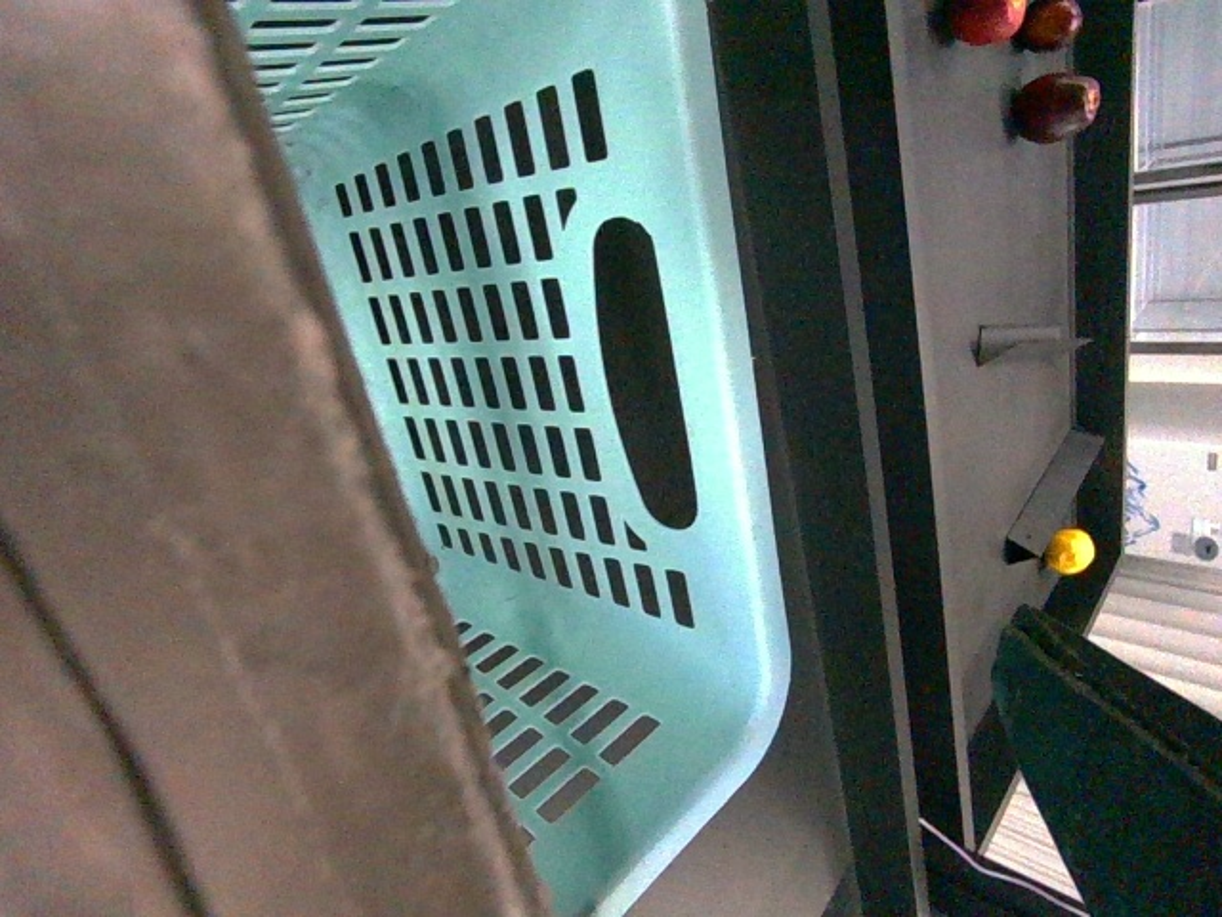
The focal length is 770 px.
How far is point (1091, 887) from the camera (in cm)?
8.3
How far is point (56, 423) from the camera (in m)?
0.048
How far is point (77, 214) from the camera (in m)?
0.048
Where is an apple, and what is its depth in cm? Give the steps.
Location: (1054, 106)
Opposite edges: (1056, 73), (1056, 140)
Size in pixels = 140 − 73 = 67 px
True size ≈ 7.4 cm
Depth = focal length × true size ÷ size in pixels = 770 × 7.4 ÷ 67 = 85.0 cm
